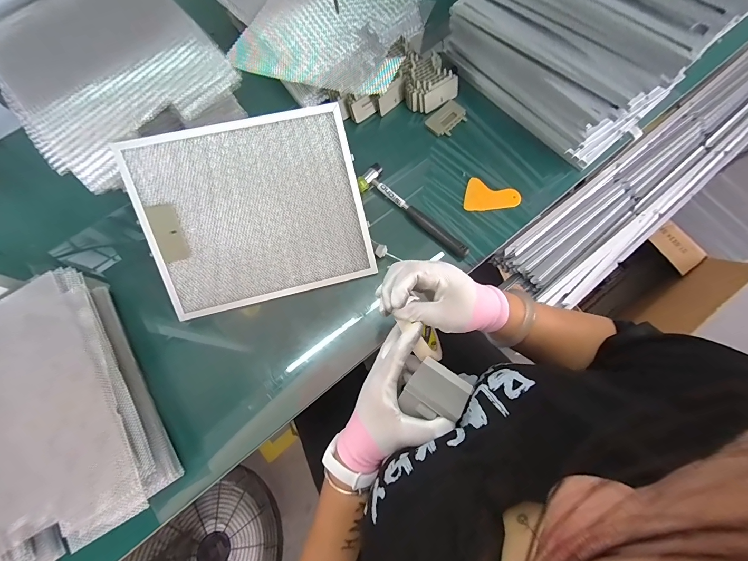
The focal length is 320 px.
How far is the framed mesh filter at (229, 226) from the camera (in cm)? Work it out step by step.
Opposite edges: (143, 233), (356, 181)
Actual size ≈ 35.5 cm
Size in pixels = √((356 - 143)² + (233 - 181)²) = 219 px
Depth = focal length × actual size / size in pixels = 320 × 35.5 / 219 = 51.9 cm
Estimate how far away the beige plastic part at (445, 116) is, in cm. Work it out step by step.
Opposite edges: (432, 132), (460, 105)
Actual size ≈ 8.0 cm
Size in pixels = √((460 - 432)² + (132 - 105)²) = 39 px
Depth = focal length × actual size / size in pixels = 320 × 8.0 / 39 = 65.6 cm
